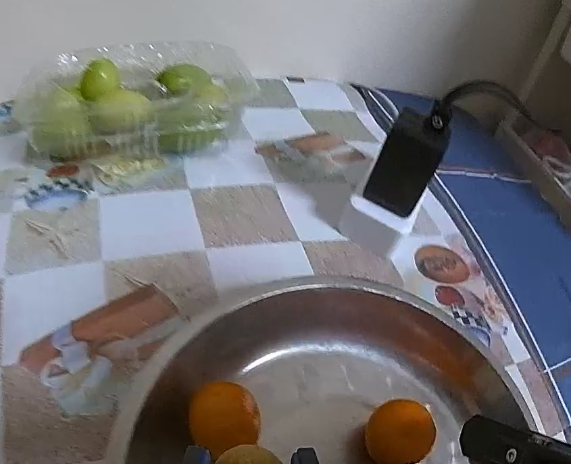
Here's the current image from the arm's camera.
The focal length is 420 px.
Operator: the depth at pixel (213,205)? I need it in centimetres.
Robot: 29.7 centimetres.
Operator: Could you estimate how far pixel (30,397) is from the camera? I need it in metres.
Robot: 0.173 metres.
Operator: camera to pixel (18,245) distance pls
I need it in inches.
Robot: 9.3 inches.
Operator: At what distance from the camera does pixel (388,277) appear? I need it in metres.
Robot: 0.288 metres.
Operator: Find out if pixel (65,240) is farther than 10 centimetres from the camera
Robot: Yes.
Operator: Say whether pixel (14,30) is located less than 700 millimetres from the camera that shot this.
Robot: Yes.
